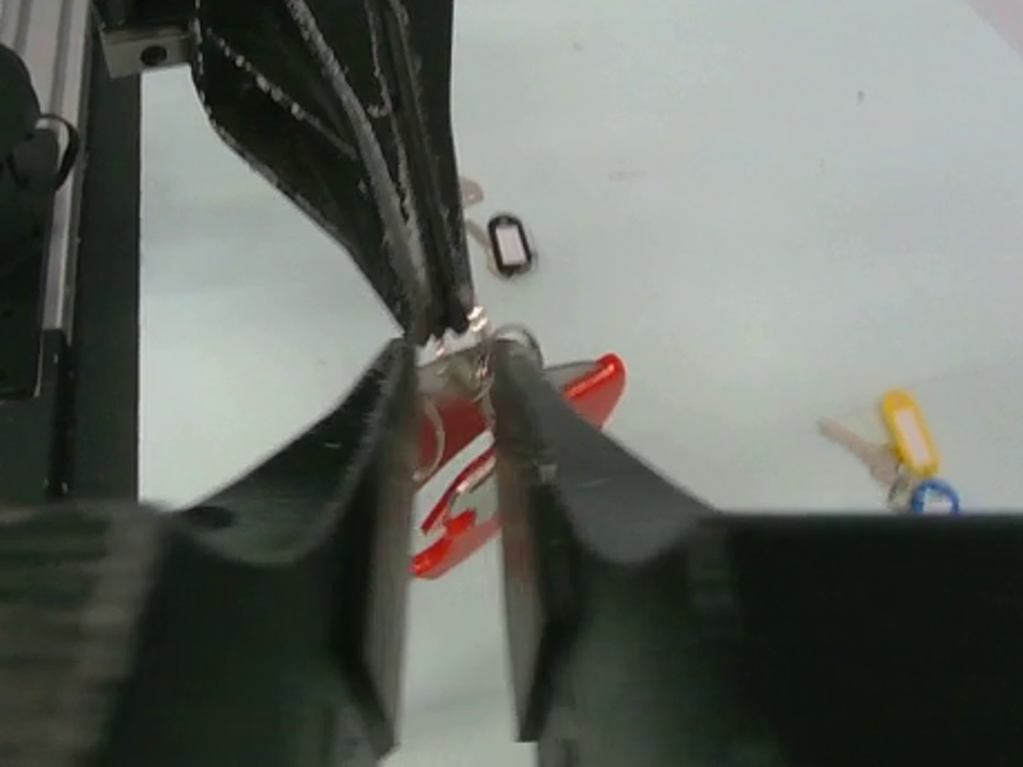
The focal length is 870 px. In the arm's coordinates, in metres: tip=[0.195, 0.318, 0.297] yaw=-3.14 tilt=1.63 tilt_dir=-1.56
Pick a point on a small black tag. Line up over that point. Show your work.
Small black tag: pixel (510, 245)
Where the gripper would land: (399, 760)
Error right in the image ≈ 0.052 m
Error up in the image ≈ 0.277 m
Image right, in the arm's axes = (cos(yaw), sin(yaw)) = (cos(-3.14), sin(-3.14)) = (-1.000, -0.002)
Image up, in the arm's axes = (-sin(yaw), cos(yaw)) = (0.002, -1.000)
Move = error right × image right + error up × image up = 0.052 × (-1.000, -0.002) + 0.277 × (0.002, -1.000) = (-0.051, -0.277) m
New position = tip + move = (0.195, 0.318) + (-0.051, -0.277) = (0.144, 0.041) m
Distance to move = √((-0.051)² + (-0.277)²) = 0.282 m
Lined up to begin with (within 0.02 m)? 0.282 ≥ 0.02, so no
